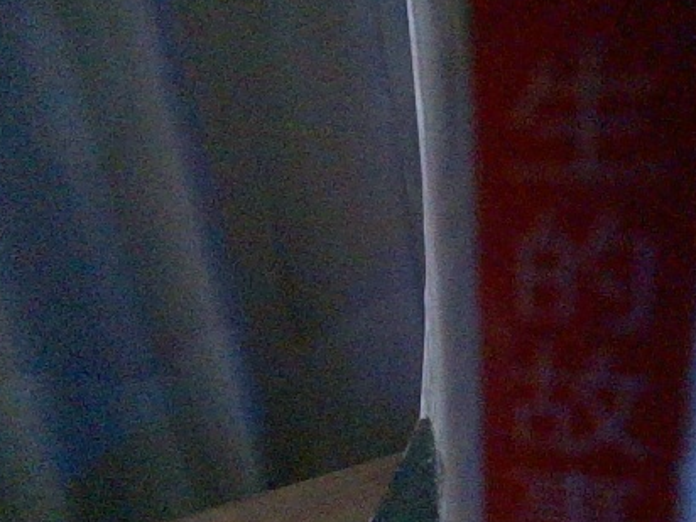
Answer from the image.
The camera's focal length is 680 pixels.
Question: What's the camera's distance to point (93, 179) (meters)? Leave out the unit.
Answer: 0.473

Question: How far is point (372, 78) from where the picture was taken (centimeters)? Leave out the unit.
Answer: 50.5

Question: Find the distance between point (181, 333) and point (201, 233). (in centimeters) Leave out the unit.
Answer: 7.4

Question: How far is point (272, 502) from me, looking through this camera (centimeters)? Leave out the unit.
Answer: 45.2

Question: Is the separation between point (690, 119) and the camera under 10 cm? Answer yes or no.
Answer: Yes.

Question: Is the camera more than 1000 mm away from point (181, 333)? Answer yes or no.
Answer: No.

